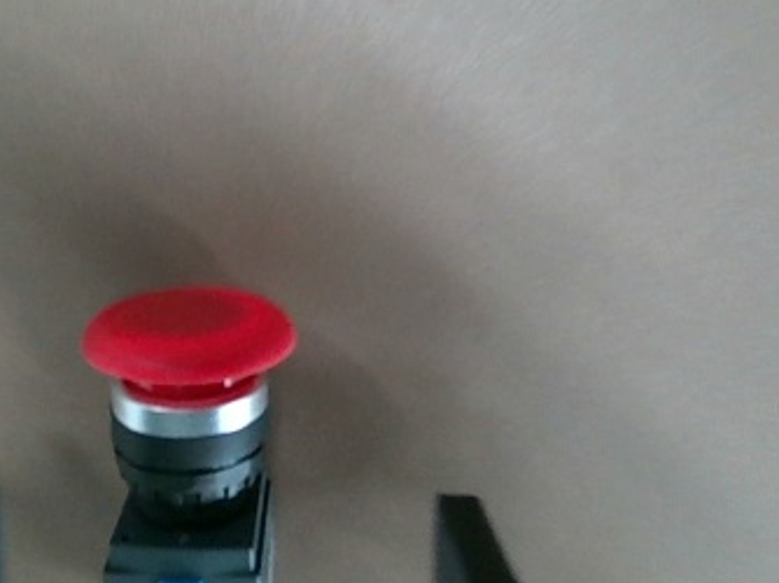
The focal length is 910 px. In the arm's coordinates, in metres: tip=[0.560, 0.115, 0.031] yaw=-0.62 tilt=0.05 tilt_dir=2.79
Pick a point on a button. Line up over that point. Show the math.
Button: at (187, 479)
Spot straight below the gripper: (224, 530)
Error right in the picture ~ -0.005 m
Error up in the picture ~ 0.012 m
Picture right, in the arm's axes = (cos(yaw), sin(yaw)) = (cos(-0.62), sin(-0.62)) = (0.814, -0.581)
Picture up, in the arm's axes = (-sin(yaw), cos(yaw)) = (0.581, 0.814)
Move = error right * picture right + error up * picture up = -0.005 * (0.814, -0.581) + 0.012 * (0.581, 0.814) = (0.003, 0.013) m
Goal = tip + move = (0.560, 0.115) + (0.003, 0.013) = (0.563, 0.128) m
Distance to move = sqrt(0.003**2 + 0.013**2) = 0.013 m
Lined up already (within 0.02 m)? 0.013 < 0.02, so yes
